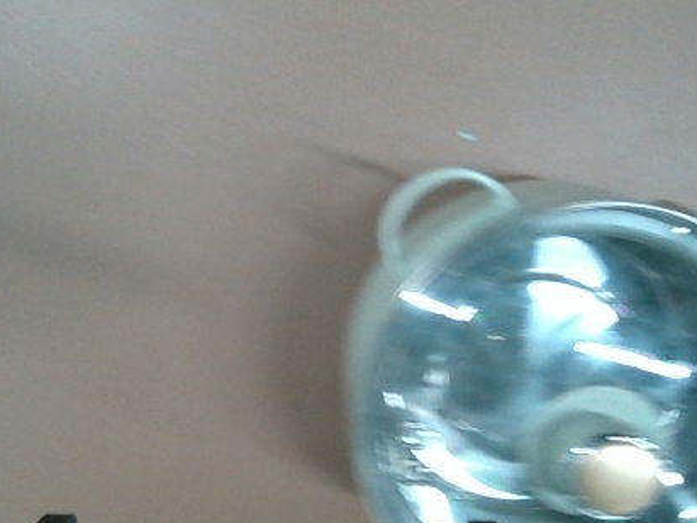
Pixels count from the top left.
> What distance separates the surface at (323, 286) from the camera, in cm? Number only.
48
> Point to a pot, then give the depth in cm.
(563, 418), 31 cm
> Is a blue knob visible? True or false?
False.
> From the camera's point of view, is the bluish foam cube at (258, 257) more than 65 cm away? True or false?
Can't see any bluish foam cube.
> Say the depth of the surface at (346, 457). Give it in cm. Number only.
49
